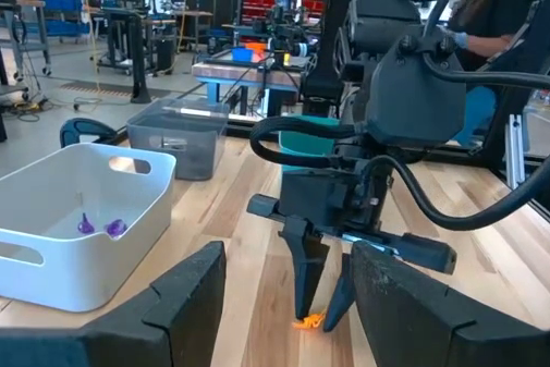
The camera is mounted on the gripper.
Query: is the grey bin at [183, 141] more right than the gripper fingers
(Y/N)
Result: N
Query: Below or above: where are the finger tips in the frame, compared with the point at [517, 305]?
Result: above
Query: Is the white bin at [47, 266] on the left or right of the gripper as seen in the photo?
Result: left
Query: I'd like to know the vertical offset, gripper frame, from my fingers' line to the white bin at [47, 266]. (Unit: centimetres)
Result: down: 9.0
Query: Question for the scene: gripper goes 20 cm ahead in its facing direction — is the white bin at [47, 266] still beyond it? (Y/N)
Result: N
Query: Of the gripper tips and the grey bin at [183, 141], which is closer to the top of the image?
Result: the grey bin at [183, 141]
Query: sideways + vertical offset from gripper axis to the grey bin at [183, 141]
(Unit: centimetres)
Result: left: 12.4, then down: 4.2
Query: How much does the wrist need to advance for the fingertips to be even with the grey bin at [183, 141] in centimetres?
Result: 42.4
